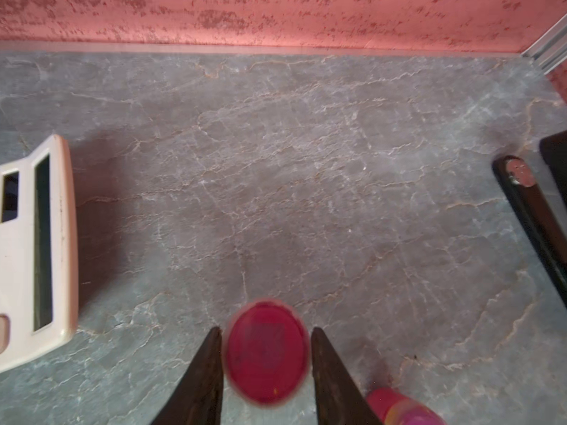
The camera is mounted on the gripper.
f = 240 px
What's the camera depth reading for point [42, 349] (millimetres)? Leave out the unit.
112
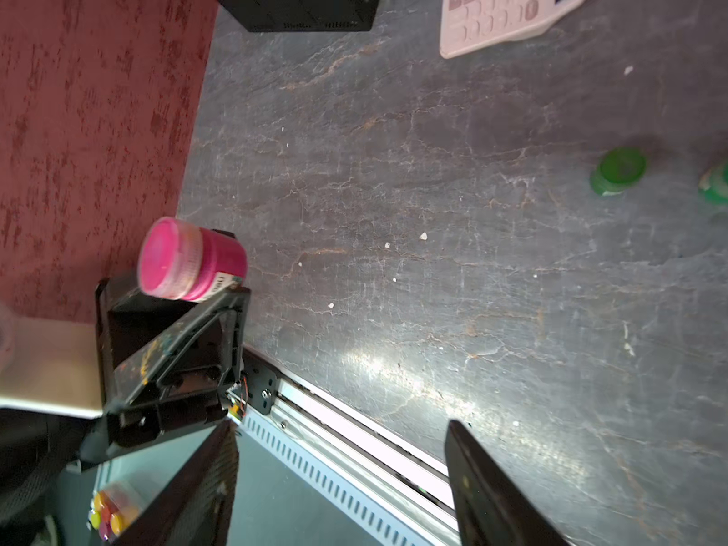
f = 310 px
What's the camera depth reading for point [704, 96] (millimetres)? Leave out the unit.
289
